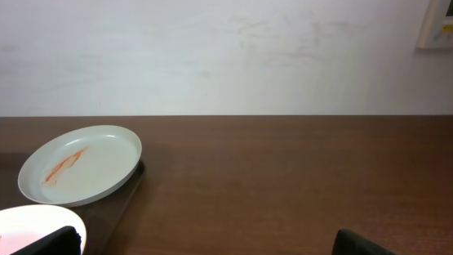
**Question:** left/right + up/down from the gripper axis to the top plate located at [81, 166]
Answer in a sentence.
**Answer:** You'd move 20.7 cm left and 14.4 cm down.

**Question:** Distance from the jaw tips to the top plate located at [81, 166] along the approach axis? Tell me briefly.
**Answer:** Estimated 30.9 cm.

